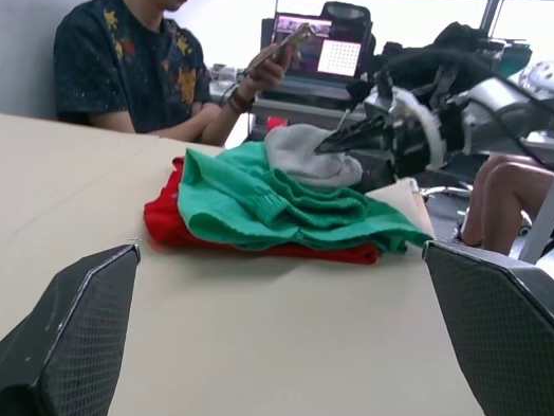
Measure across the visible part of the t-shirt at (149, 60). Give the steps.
True size ≈ 35.8 cm
Opposite edges: (54, 66), (202, 58)
Size in pixels = √((202 − 54)² + (66 − 58)²) = 148 px
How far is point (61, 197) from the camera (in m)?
0.458
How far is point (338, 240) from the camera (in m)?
0.371
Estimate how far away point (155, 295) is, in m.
0.310
